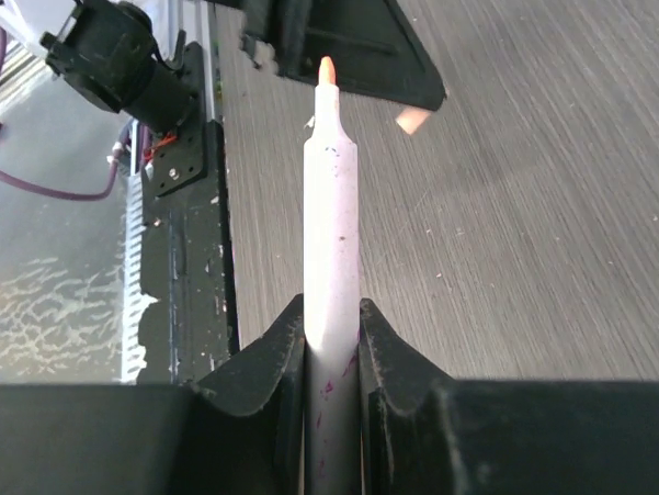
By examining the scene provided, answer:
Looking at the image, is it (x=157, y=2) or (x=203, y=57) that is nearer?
(x=203, y=57)

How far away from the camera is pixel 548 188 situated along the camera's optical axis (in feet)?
0.999

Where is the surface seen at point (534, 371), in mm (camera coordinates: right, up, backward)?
(120, -72, -272)

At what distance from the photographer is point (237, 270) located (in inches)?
16.40

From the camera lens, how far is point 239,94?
0.503 meters

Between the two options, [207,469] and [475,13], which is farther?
[475,13]

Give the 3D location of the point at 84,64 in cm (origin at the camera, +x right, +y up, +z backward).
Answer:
(-21.1, 15.8, -41.2)

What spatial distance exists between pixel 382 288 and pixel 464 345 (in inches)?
2.83

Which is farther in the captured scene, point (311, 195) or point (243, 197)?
point (243, 197)

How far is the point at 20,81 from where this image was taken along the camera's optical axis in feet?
2.706

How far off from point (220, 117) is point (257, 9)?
1.084 feet

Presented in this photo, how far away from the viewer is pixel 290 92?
0.464 m

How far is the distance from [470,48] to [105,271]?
1.365 ft

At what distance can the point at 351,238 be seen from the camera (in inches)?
4.16

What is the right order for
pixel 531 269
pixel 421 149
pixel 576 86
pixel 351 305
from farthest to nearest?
1. pixel 421 149
2. pixel 576 86
3. pixel 531 269
4. pixel 351 305

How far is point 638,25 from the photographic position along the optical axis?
1.022ft

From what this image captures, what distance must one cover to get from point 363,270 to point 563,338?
142mm

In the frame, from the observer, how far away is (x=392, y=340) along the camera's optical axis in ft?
0.343

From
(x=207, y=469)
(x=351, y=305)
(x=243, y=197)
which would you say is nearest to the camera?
(x=207, y=469)

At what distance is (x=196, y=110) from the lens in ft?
1.687

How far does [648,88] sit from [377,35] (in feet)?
0.632

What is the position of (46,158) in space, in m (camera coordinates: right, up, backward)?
(-0.395, 0.124, -0.668)

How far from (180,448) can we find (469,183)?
321 mm
